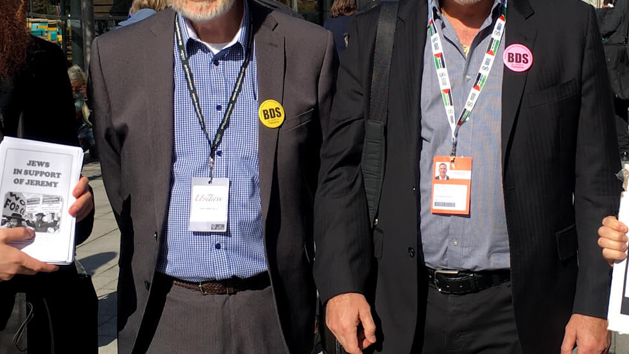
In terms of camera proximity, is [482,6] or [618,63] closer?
[482,6]

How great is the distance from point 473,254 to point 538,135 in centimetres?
38

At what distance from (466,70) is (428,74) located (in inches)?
4.4

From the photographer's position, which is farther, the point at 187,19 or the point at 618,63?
the point at 618,63

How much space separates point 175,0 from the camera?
9.62 ft

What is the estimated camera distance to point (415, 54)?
2764mm

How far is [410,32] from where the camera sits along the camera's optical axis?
9.20 feet

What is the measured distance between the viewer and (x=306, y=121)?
9.53 feet

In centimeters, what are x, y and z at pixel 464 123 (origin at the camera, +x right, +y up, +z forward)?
(43, 15, 273)

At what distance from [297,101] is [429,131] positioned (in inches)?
16.6

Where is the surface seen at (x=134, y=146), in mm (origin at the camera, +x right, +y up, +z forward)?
(-532, 90, 2892)

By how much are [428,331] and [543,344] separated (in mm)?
333

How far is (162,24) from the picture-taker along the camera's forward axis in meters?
3.00

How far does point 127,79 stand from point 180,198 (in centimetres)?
41

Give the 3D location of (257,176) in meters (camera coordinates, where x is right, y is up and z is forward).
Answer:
(-0.16, 0.00, 2.84)

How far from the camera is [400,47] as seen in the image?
2.80 meters

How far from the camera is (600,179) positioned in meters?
2.70

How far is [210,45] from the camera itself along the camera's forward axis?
2.97 m

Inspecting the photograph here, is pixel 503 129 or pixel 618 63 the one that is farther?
pixel 618 63

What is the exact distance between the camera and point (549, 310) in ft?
8.88

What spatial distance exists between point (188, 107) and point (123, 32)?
34cm
